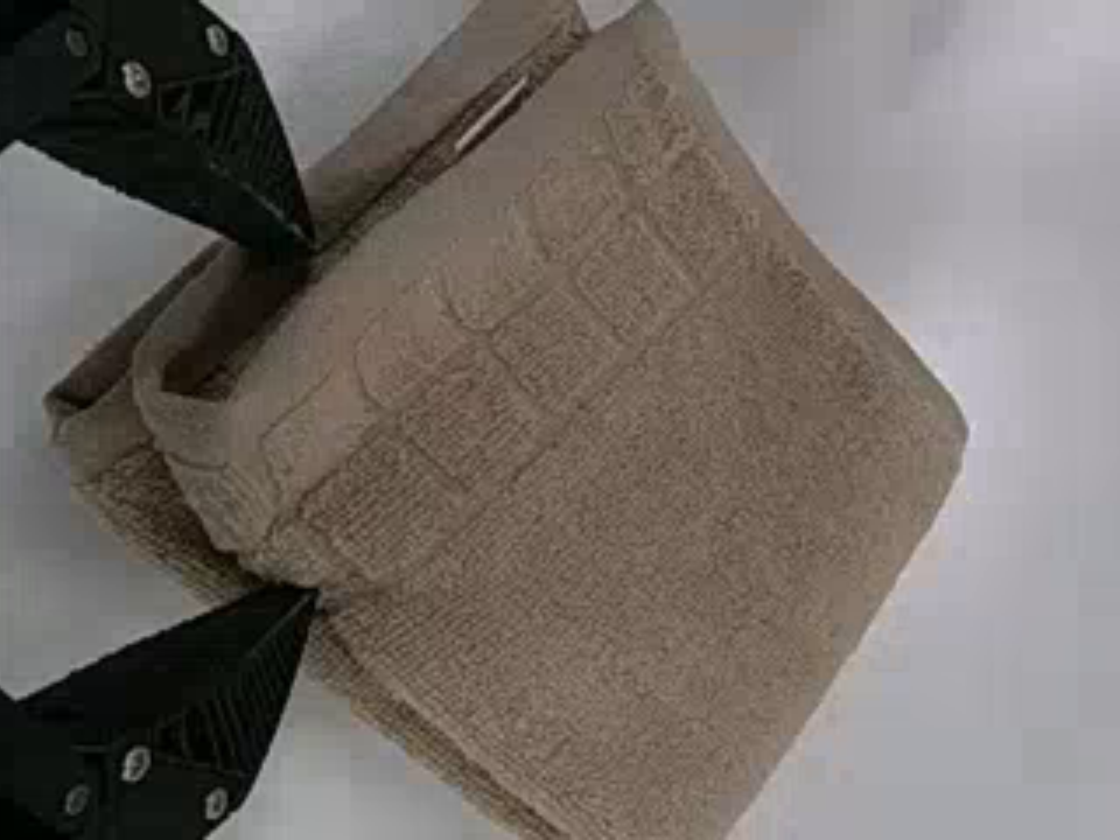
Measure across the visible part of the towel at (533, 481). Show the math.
True size ~ 18.2 cm
Edge pixels: (316, 674), (806, 240)
Size in pixels = sqrt((806 - 316)**2 + (674 - 240)**2) = 655 px
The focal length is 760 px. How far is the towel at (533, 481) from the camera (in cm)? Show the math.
Depth = focal length * true size / size in pixels = 760 * 18.2 / 655 = 21.1 cm
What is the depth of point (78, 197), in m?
0.180
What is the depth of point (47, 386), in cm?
17.4
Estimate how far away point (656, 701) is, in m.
0.199
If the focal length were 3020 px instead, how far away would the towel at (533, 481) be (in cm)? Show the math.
Depth = focal length * true size / size in pixels = 3020 * 18.2 / 655 = 83.9 cm
